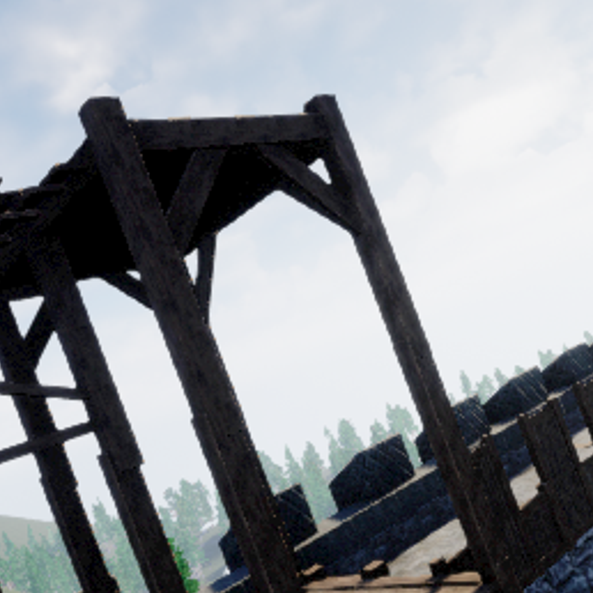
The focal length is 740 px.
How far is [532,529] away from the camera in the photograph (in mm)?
10727

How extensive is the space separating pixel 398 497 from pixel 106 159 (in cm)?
973

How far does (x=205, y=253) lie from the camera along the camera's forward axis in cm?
1113

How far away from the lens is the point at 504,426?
17312mm

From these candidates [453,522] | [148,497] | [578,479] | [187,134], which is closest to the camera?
[187,134]

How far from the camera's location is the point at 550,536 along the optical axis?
1095 cm

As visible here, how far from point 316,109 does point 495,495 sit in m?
5.90

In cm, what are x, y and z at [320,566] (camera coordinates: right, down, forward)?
(38, 434, 1129)

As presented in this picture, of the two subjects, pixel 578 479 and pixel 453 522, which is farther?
pixel 453 522

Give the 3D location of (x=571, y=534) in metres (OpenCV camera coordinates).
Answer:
(4.31, 3.77, 11.22)

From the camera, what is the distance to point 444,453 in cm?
838

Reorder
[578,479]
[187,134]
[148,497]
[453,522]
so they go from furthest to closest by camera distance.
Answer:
1. [453,522]
2. [578,479]
3. [148,497]
4. [187,134]

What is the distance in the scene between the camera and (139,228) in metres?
6.68

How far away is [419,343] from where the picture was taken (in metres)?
8.60

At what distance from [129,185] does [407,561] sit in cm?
908

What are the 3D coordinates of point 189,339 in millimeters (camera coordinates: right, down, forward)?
(-966, 413, 6605)

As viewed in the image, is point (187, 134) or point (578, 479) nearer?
point (187, 134)

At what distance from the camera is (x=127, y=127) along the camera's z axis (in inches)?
275

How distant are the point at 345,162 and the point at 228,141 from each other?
5.32 ft

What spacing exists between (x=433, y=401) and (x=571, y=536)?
4658mm

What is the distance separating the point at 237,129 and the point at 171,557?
470cm

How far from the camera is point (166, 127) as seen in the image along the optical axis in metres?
7.34
